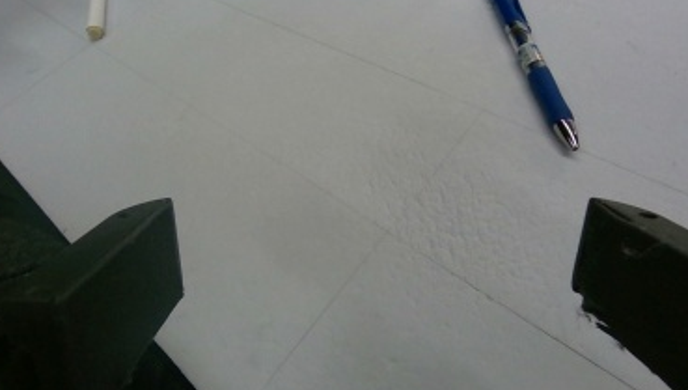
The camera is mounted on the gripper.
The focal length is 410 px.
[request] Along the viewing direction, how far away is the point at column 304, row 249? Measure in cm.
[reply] 20.3 centimetres
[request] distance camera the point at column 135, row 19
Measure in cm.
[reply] 34.0 centimetres
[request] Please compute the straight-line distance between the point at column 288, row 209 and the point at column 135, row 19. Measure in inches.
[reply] 9.8 inches
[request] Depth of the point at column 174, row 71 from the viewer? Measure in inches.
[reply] 11.6 inches
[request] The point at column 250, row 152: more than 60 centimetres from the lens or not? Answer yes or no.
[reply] no
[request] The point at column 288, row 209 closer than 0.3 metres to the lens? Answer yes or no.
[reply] yes
